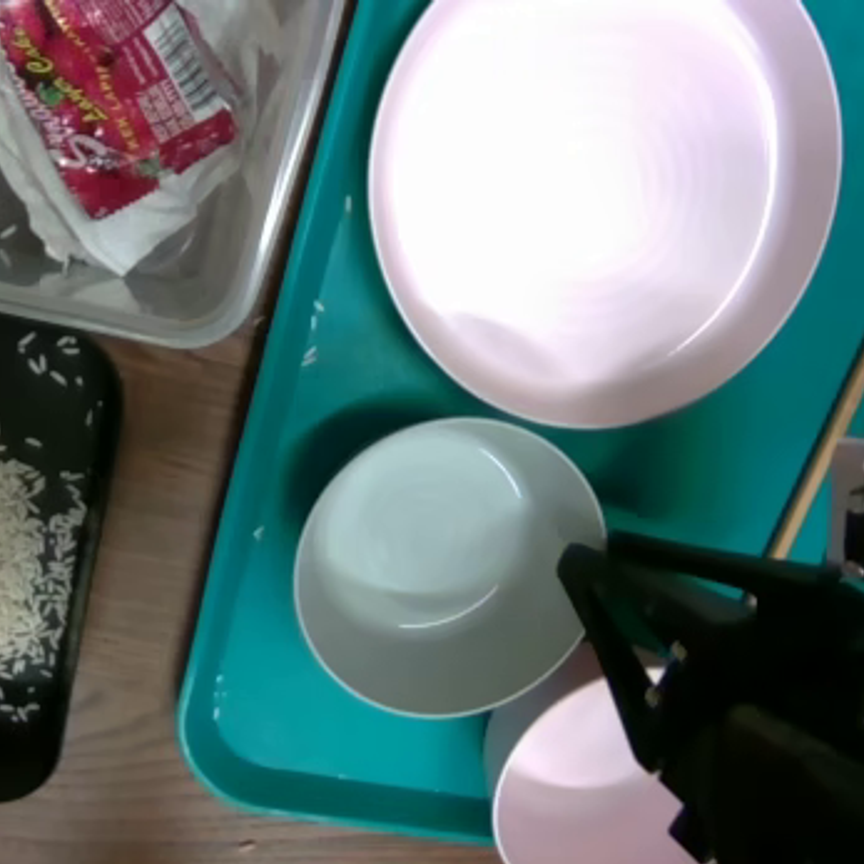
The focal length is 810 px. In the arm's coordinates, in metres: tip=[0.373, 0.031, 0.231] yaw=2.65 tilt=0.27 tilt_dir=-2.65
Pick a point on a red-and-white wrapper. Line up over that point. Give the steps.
Red-and-white wrapper: pixel (115, 100)
Spot straight below the gripper: (228, 401)
Gap right in the image ≈ -0.036 m
Gap up in the image ≈ 0.105 m
Image right, in the arm's axes = (cos(yaw), sin(yaw)) = (cos(2.65), sin(2.65)) = (-0.882, 0.472)
Image up, in the arm's axes = (-sin(yaw), cos(yaw)) = (-0.472, -0.882)
Move = gap right * image right + gap up * image up = -0.036 * (-0.882, 0.472) + 0.105 * (-0.472, -0.882) = (-0.018, -0.110) m
Target = tip + move = (0.373, 0.031) + (-0.018, -0.110) = (0.355, -0.079) m
Length of the move = sqrt((-0.018)^2 + (-0.110)^2) = 0.111 m
Lined up before the move (within 0.02 m)? 0.111 >= 0.02, so no
